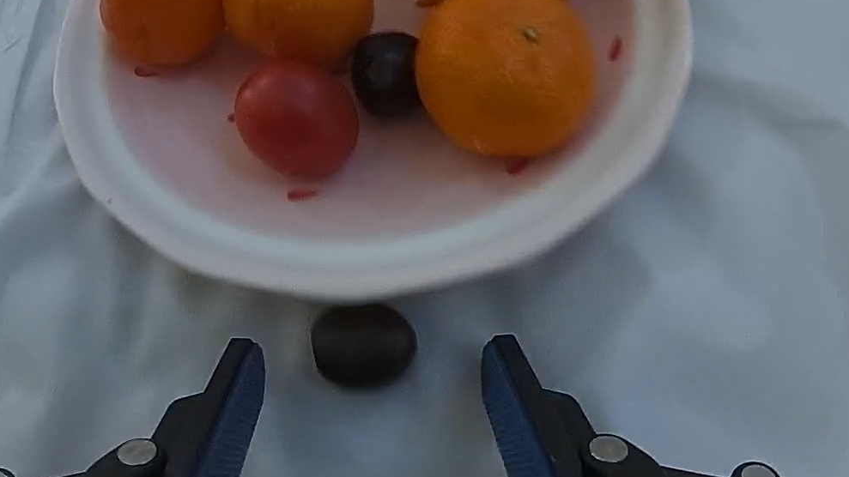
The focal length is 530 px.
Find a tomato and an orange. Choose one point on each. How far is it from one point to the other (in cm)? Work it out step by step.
Tomato: at (296, 116), depth ≈ 12.7 cm
Orange: at (506, 57), depth ≈ 11.1 cm
Gap in the image plane ≈ 4.9 cm
Depth gap = 12.7 − 11.1 = 1.6 cm
Straight-line distance = √(gap in the image plane² + depth gap²) = √(4.9² + 1.6²) = 5.2 cm
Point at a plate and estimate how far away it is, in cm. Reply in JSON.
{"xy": [415, 213], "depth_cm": 13.1}
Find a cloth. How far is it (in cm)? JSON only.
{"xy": [815, 201], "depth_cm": 11.1}
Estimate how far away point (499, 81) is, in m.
0.11
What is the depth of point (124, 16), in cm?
13.6
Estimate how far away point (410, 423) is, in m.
0.12
